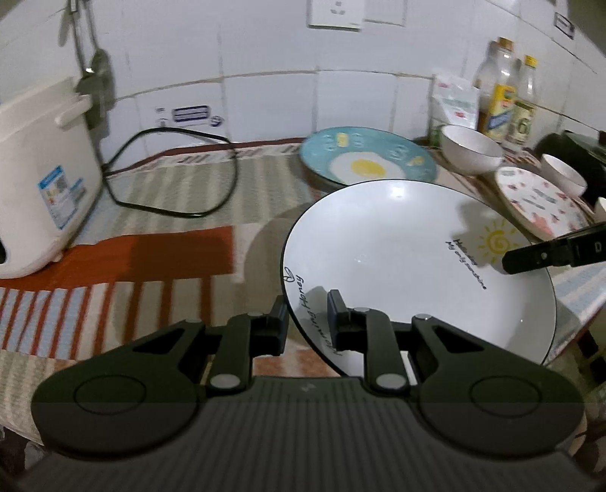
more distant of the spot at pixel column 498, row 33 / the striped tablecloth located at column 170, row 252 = spot at pixel column 498, row 33
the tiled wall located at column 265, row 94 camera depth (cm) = 42.0
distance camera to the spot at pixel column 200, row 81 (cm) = 38.2
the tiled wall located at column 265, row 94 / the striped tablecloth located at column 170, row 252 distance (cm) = 29.4
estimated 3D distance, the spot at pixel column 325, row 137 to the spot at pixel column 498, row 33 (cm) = 45.9
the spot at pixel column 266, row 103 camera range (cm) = 43.2
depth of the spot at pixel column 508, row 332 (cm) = 15.1
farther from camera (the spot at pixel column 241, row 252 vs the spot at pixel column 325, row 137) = spot at pixel column 325, row 137
